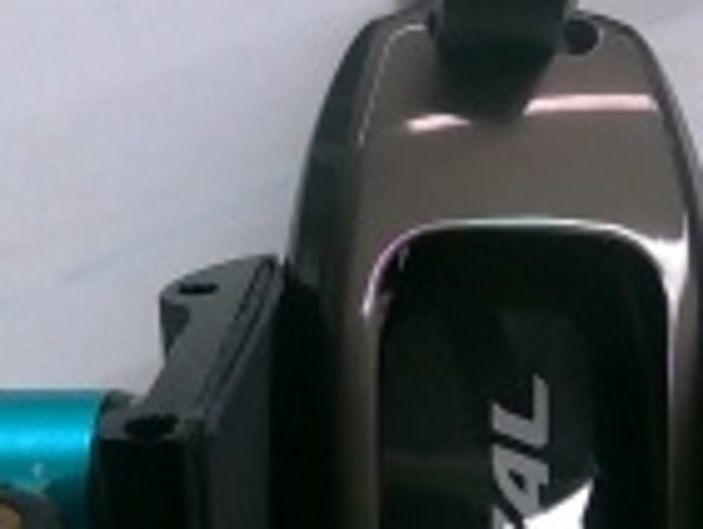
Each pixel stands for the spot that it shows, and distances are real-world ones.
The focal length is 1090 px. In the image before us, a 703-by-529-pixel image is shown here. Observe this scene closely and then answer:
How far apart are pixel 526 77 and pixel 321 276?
0.028 m

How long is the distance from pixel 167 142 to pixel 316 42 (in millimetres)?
26

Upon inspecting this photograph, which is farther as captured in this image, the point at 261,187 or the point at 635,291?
the point at 261,187

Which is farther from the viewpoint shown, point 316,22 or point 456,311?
point 316,22

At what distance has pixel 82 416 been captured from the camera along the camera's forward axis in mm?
80

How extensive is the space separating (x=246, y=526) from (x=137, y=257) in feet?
0.203

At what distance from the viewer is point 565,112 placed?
99mm

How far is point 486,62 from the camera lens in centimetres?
10.3

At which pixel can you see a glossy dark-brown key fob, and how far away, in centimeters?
(506, 486), 8.7 centimeters

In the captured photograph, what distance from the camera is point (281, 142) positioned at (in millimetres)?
146

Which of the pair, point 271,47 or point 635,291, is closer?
point 635,291

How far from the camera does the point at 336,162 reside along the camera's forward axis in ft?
0.323

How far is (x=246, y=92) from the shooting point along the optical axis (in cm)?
15.1

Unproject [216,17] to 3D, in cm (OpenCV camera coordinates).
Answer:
(-1.9, -3.5, 15.8)

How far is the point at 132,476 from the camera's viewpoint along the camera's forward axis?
72mm

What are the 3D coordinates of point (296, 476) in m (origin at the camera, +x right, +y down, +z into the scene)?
(-0.005, 0.018, 0.091)

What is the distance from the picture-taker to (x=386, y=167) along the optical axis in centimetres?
9.6

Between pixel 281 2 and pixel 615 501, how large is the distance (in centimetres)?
9.8
